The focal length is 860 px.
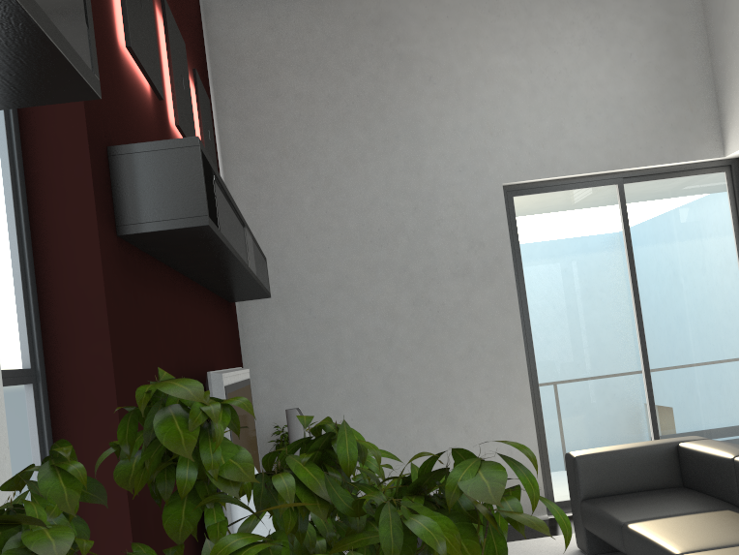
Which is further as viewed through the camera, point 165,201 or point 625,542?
point 625,542

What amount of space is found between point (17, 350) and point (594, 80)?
5827 millimetres

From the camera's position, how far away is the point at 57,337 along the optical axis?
2.54 meters

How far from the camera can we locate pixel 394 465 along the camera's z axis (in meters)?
6.75

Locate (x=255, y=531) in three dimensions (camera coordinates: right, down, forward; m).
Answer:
(-0.39, 0.87, 2.89)

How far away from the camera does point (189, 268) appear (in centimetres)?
397

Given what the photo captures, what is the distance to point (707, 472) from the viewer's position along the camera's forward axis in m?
5.13

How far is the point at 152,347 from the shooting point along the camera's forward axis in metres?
3.17

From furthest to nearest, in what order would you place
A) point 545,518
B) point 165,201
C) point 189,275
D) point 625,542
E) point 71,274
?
point 545,518, point 625,542, point 189,275, point 165,201, point 71,274

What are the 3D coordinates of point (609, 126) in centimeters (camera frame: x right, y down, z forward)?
(196, -123, 710)

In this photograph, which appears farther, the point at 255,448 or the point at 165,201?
the point at 255,448

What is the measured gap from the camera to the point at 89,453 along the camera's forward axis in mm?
2510

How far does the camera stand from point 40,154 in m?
2.58

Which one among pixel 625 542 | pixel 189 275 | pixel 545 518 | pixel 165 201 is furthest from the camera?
pixel 545 518

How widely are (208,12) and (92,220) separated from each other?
4870 millimetres

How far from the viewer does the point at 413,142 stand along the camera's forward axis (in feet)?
23.0

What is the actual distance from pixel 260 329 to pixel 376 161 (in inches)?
64.8

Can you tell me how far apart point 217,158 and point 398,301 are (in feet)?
6.00

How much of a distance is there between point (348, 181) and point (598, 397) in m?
2.68

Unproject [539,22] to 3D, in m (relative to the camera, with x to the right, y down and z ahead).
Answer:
(1.39, -2.08, 7.15)

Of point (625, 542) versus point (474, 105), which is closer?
point (625, 542)

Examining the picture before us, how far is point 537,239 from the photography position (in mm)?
7088

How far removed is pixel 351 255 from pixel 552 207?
1.71 metres
